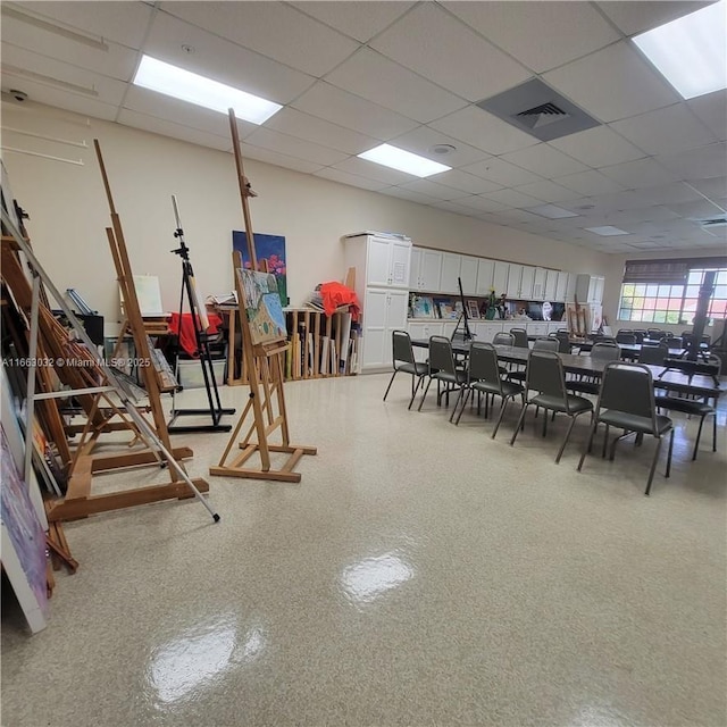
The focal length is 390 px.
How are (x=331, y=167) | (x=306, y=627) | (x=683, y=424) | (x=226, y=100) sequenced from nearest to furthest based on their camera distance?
(x=306, y=627) < (x=226, y=100) < (x=683, y=424) < (x=331, y=167)

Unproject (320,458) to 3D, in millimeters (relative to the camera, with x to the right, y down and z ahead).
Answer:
(-340, 758, 3090)

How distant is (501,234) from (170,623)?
912 cm

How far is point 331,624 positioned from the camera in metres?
1.53

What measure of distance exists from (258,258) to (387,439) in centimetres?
344

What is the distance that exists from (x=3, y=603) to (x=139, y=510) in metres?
0.76

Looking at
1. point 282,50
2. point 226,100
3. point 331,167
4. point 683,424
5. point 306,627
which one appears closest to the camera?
point 306,627

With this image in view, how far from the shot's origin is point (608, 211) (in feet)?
22.7

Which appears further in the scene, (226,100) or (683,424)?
(683,424)

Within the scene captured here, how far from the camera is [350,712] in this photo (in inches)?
47.8

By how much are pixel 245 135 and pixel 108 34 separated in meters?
1.72

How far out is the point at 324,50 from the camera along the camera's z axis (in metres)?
2.83

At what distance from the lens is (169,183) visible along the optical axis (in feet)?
15.5

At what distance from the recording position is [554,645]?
4.86ft

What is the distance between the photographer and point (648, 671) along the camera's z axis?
55.0 inches

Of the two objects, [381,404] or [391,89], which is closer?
[391,89]

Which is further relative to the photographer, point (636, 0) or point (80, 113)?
point (80, 113)

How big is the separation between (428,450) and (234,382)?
3.05 metres

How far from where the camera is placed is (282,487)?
2.61 meters

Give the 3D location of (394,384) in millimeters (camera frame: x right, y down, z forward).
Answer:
(479, 322, 5926)

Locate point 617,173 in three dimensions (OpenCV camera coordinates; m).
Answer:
(3.29, -2.47, 5.01)

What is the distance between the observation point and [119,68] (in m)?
3.19

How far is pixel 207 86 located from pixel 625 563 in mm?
4784
